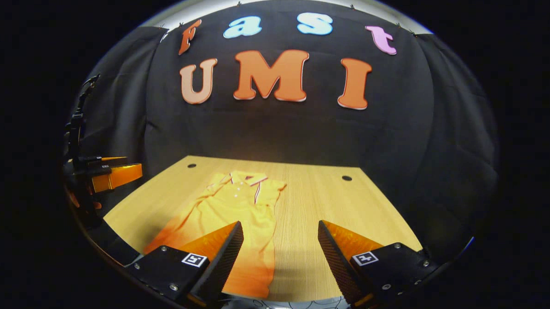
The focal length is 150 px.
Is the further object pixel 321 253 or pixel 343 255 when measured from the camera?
pixel 321 253

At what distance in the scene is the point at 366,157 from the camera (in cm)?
70.6

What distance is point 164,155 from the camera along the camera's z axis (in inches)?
30.80

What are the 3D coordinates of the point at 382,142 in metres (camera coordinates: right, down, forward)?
(0.583, -0.079, 0.647)

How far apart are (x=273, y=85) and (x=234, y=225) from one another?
659mm

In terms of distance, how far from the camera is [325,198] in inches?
19.31

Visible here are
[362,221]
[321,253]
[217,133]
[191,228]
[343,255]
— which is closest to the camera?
[343,255]

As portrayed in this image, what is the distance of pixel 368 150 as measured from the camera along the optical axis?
682mm

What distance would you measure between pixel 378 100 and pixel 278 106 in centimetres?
50.6

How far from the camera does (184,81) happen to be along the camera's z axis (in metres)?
0.64

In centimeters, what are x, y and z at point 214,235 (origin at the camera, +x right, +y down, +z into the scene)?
(-5.4, 8.0, 10.4)

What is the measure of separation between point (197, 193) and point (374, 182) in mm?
961

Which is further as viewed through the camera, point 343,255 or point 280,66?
point 280,66

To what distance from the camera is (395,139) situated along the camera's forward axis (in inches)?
24.29

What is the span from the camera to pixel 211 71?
60.9cm

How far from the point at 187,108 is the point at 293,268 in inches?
37.64

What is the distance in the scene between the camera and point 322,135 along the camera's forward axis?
698 mm

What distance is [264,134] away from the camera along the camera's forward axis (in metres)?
0.74

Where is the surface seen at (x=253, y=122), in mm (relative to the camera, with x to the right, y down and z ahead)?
(-109, -182, 719)

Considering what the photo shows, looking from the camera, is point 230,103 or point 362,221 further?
point 230,103

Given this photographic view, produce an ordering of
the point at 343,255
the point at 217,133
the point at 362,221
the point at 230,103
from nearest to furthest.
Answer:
the point at 343,255 → the point at 362,221 → the point at 230,103 → the point at 217,133

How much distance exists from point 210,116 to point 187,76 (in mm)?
338

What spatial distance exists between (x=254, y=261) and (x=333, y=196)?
1.244 ft
